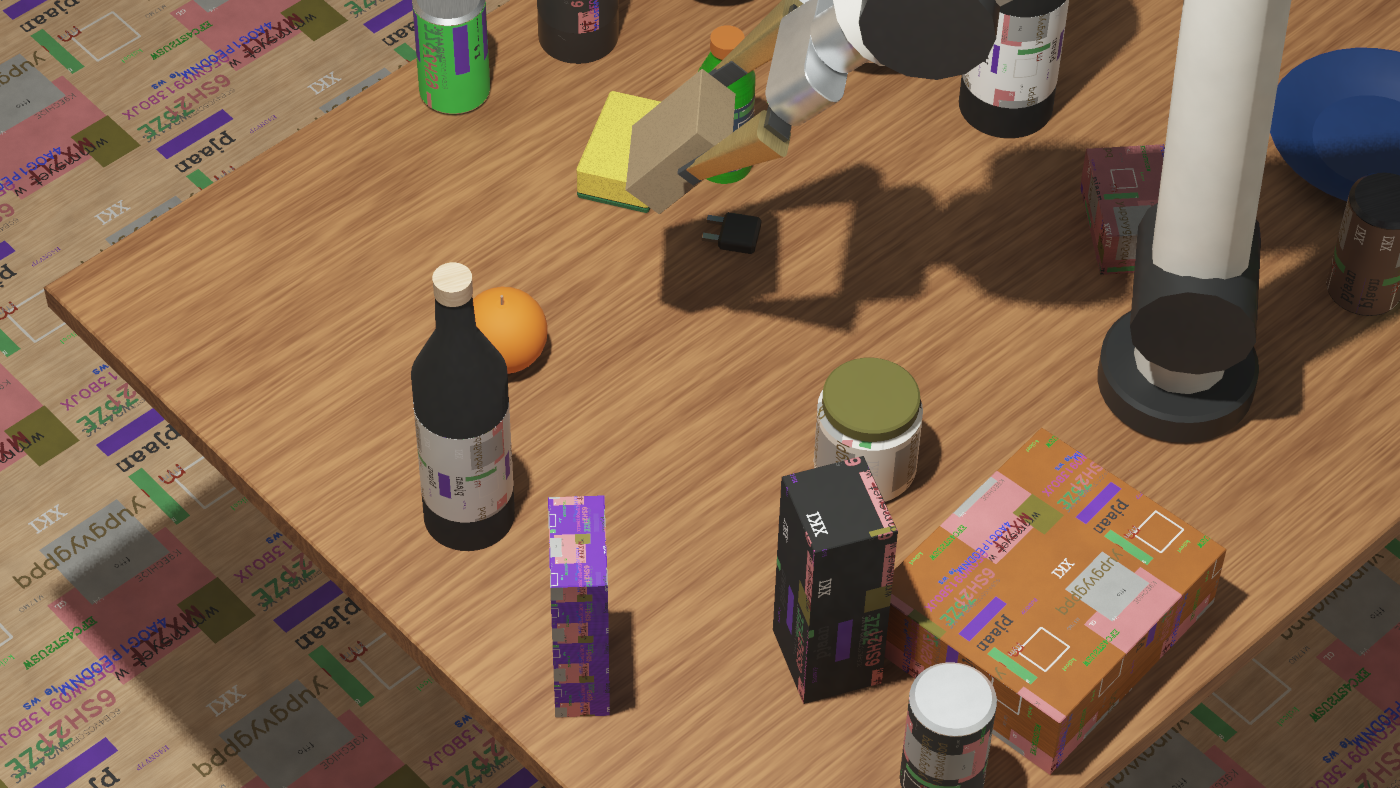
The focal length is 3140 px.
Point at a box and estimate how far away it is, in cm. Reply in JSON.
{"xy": [1119, 200], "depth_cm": 277.7}
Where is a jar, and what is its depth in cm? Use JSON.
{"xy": [871, 421], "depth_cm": 255.6}
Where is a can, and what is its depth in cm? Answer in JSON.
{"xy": [948, 728], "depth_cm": 234.5}
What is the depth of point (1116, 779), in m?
3.397
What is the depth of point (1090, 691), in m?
2.423
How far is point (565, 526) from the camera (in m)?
2.385
